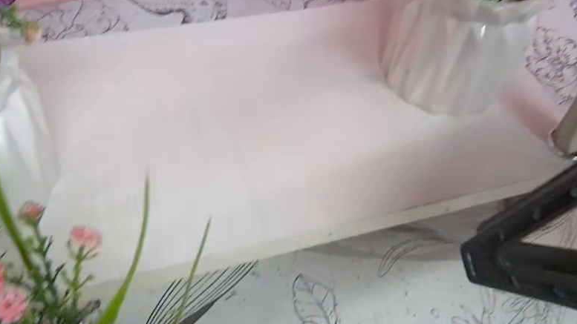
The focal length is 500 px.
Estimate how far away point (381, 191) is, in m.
0.31
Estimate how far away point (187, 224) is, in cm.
28.4
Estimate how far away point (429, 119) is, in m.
0.35
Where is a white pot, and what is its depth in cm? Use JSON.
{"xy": [456, 46], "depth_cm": 31.7}
